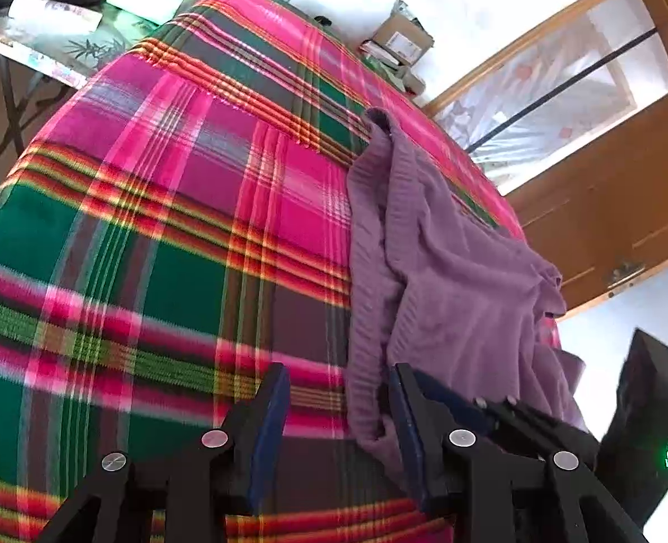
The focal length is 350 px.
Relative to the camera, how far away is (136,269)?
5.02 inches

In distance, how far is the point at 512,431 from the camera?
6.45 inches

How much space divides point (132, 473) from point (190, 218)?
0.12m

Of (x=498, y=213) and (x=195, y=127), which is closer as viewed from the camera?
(x=195, y=127)

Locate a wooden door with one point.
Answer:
[644,188]

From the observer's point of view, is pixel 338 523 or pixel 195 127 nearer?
pixel 338 523

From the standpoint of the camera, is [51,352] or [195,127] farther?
[195,127]

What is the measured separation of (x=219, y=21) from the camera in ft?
0.84

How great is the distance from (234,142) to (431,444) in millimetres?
196

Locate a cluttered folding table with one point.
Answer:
(35, 30)

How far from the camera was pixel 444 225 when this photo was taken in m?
0.30

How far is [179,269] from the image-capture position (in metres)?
0.14

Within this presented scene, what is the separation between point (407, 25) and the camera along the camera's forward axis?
41.77 inches

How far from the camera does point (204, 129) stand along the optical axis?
0.616 feet

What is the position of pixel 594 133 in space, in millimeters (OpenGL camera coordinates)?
(1553, 844, -1523)

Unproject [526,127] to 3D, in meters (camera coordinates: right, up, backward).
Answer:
(1.085, 0.831, -1.628)

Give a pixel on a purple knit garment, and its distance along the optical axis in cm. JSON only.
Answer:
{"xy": [458, 289], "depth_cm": 27.3}

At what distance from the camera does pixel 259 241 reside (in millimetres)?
181

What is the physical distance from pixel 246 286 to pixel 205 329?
3.3cm

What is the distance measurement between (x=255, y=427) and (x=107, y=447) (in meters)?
0.06
